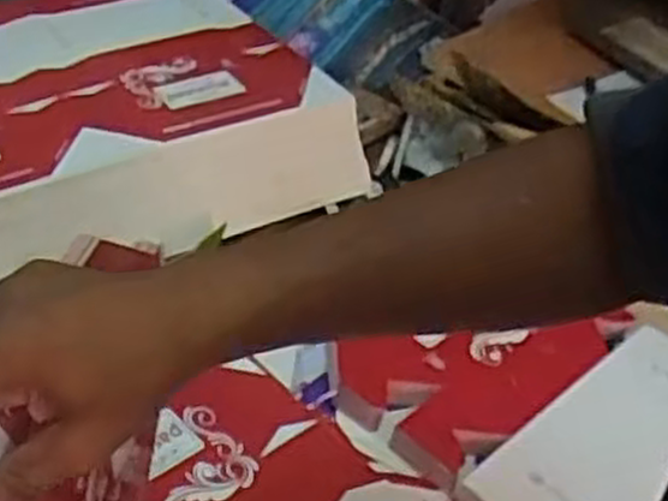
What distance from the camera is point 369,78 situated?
120.5cm

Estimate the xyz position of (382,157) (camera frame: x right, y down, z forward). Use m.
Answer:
(0.046, -0.104, 1.106)

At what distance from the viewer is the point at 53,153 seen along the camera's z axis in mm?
877

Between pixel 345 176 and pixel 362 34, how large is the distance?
0.298m

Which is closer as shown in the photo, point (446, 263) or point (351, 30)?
point (446, 263)

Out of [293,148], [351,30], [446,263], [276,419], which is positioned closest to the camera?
[446,263]

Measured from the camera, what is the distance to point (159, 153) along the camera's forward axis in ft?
2.937

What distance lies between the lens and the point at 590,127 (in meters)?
0.475

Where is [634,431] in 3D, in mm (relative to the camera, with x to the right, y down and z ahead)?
(211, 134, 783)

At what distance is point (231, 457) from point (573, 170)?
0.375 meters

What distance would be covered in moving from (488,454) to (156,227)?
36.1cm

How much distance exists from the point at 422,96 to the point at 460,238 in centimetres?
75.1

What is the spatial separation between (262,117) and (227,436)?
35.4 centimetres

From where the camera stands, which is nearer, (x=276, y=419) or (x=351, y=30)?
(x=276, y=419)

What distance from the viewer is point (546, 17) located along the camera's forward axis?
3.956 feet

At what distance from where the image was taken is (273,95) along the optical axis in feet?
3.225

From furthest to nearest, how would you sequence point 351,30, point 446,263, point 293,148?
point 351,30, point 293,148, point 446,263

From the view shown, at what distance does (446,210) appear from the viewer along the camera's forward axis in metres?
0.452

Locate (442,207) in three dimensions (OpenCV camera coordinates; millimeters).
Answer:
(45, -20, 453)

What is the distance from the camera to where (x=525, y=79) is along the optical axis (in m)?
1.132

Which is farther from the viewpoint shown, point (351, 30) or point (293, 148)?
point (351, 30)

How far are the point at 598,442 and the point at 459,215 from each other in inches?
15.27

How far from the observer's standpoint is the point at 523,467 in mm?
773
